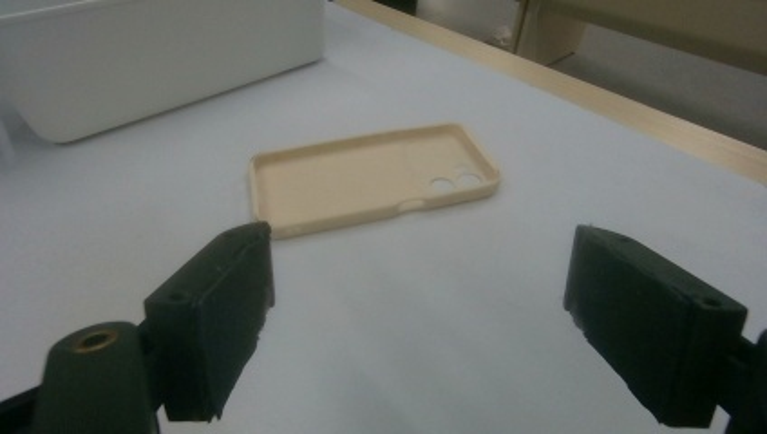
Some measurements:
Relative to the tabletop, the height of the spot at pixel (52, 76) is 5.4 centimeters.
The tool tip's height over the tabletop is 9.8 centimeters.
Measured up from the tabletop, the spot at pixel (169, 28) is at 6.8 centimeters.
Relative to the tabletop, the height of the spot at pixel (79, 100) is 3.3 centimeters.
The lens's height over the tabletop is 18.3 centimeters.
